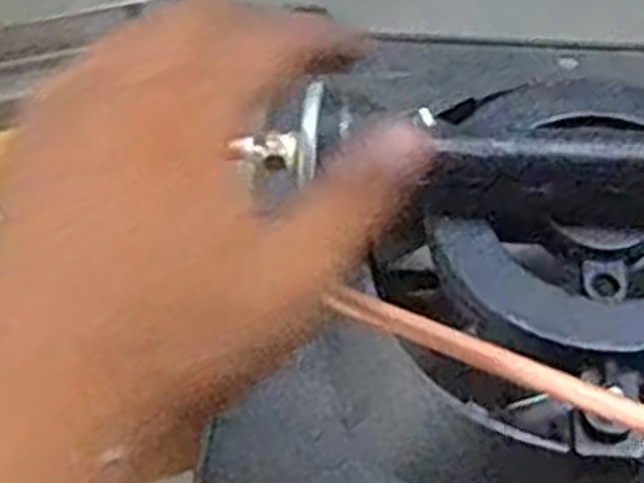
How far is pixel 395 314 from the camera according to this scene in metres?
0.318

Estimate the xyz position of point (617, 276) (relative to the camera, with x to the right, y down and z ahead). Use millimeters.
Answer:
(111, 13, 374)

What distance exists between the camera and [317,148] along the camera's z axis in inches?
14.30

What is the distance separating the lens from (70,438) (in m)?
0.251

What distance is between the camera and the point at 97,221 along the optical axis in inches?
9.79

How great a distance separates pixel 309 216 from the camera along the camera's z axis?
0.266 metres

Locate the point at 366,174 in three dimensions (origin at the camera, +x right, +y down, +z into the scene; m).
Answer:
(0.013, -0.018, 0.275)

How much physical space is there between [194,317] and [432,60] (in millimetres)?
291

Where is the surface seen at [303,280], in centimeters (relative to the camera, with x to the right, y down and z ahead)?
(-0.4, 1.0, 26.6)

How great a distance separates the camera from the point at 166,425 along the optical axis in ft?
0.833

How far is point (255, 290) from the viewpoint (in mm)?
259

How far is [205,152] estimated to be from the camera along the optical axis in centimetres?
25.2

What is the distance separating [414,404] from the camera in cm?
39.6
